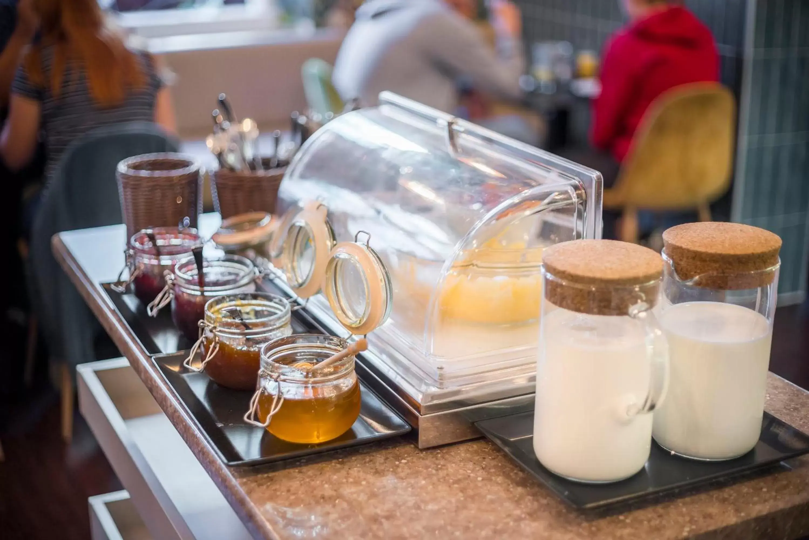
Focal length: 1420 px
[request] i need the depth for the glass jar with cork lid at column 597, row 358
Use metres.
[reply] 1.25 metres
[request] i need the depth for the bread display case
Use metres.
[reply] 1.53 metres
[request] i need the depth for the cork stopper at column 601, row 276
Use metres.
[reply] 1.24 metres
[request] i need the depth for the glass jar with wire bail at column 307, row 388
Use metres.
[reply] 1.35 metres
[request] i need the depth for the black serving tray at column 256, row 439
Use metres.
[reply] 1.38 metres
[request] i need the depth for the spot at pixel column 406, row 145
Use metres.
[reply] 1.75 metres
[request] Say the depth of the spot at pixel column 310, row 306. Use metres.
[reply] 1.68 metres
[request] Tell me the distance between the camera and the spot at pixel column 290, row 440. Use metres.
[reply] 1.38 metres
